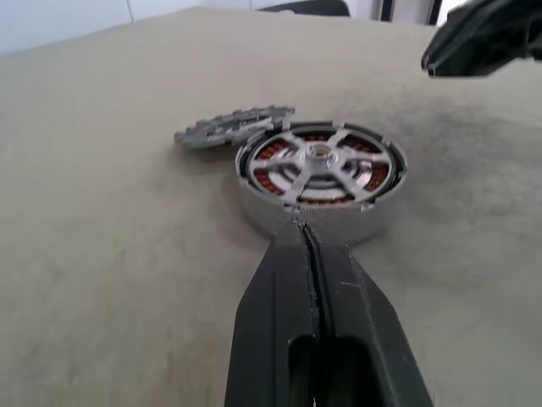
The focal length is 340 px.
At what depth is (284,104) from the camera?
31.3 cm

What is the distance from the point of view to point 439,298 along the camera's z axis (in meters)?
0.140

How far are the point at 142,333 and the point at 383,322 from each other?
0.110 metres

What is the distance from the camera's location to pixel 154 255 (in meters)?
0.172

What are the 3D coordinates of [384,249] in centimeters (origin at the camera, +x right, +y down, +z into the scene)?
(5.7, 2.2, 16.6)

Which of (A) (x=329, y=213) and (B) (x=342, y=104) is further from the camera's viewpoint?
(B) (x=342, y=104)

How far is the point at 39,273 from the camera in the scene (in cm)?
16.4

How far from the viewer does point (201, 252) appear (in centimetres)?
17.4

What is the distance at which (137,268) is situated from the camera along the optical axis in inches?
6.50

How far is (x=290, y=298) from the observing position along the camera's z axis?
6.3cm

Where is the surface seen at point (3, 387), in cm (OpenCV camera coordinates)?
(-9.9, 6.7, 12.0)

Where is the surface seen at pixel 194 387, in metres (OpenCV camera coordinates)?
(-0.028, 0.066, 0.118)

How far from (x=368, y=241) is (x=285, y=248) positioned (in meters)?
0.105

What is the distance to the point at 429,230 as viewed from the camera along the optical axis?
0.577ft

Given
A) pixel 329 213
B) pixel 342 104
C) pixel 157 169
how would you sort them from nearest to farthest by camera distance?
pixel 329 213 < pixel 157 169 < pixel 342 104

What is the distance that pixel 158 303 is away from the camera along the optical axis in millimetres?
148

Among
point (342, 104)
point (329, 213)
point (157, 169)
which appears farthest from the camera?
point (342, 104)

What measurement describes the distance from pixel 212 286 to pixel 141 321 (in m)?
0.034

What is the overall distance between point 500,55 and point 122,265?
239 mm

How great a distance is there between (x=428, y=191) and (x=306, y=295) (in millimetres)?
167

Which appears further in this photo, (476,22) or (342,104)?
(342,104)

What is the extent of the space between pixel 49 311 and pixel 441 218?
0.202 meters

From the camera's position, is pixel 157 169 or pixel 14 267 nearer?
pixel 14 267
